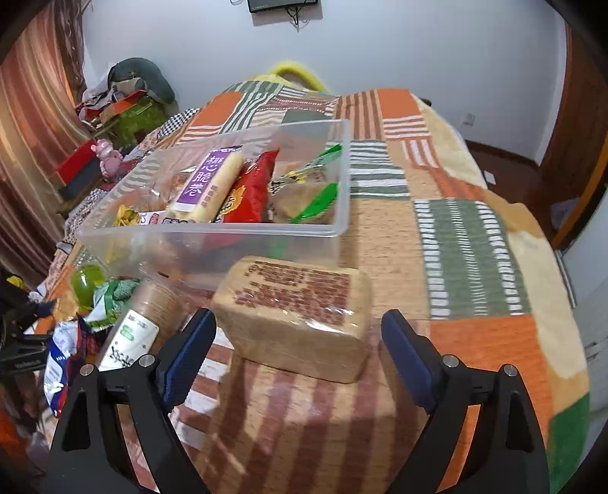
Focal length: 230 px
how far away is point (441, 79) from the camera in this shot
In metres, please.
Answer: That's 0.970 metres.
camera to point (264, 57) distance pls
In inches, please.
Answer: Estimated at 42.1 inches.
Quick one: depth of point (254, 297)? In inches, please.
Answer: Looks like 4.1 inches.
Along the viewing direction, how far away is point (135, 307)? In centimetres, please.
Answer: 12.7 centimetres or so.
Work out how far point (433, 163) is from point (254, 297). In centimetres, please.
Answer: That's roughly 40.4 centimetres.
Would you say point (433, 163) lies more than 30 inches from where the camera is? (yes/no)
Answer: no
